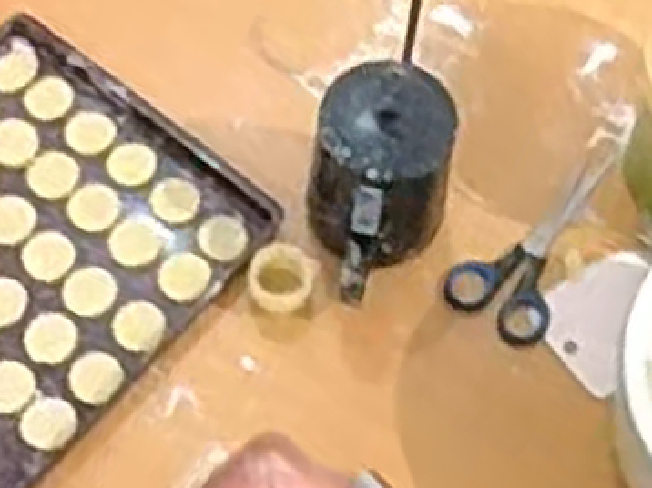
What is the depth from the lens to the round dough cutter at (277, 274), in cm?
85.6
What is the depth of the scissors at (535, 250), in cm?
89.5
